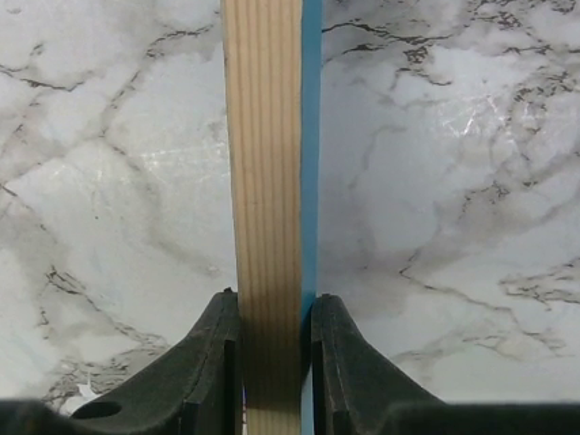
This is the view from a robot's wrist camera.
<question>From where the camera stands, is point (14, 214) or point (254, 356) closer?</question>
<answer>Point (254, 356).</answer>
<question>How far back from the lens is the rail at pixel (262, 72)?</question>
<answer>10.1 cm.</answer>
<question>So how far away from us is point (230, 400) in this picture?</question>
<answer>11.2 cm.</answer>
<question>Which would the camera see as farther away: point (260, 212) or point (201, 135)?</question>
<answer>Point (201, 135).</answer>
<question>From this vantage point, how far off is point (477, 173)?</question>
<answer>15.1 cm.</answer>
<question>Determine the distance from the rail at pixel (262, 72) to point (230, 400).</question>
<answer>6.7 cm.</answer>
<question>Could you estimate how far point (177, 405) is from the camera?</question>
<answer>7.4 cm.</answer>
